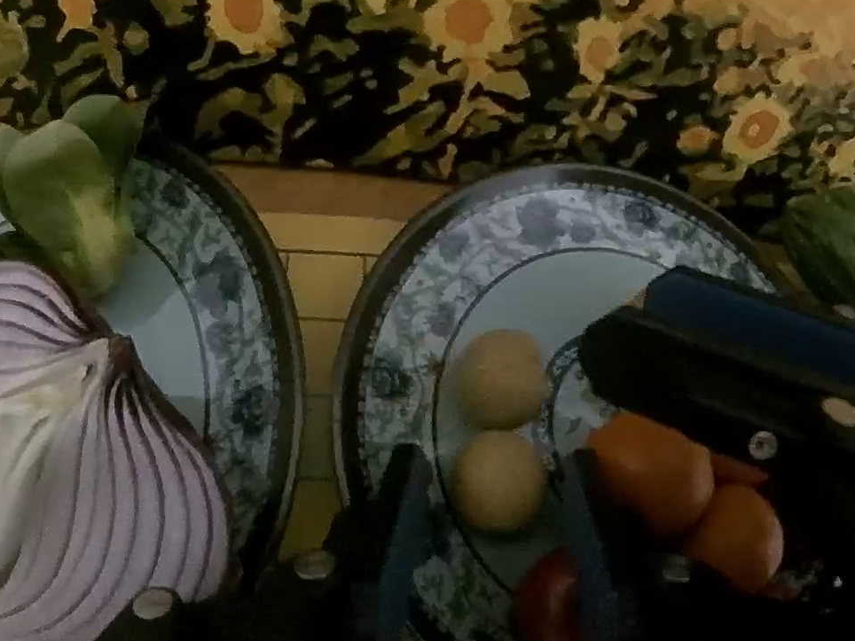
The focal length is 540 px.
Q1. Which way, right or left, would the halved red onion travel in the picture if someone kicked it straight away from the tan round fruit located at (500, 476)?
A1. Left.

Q2. Does the halved red onion fall inside the right half of the frame?
A2. No.

Q3. If the true camera distance of the tan round fruit located at (500, 476) were mistakenly recorded as the distance of the halved red onion, would the recorded value for the halved red onion be too low or too high?
A3. Too high.

Q4. If the lens is focused on the tan round fruit located at (500, 476), should I tell the photographer to turn the focus nearer or farther to sharpen the halved red onion?
A4. Nearer.

